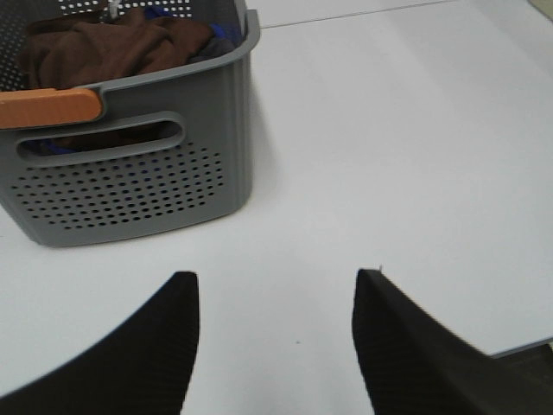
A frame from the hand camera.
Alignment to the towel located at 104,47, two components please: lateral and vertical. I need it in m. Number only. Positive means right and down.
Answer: (-0.159, -0.052)
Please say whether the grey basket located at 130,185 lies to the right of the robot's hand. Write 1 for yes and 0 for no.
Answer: 0
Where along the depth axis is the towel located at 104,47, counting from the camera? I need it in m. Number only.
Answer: 0.415
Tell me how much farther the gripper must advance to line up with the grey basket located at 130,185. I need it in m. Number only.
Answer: 0.247
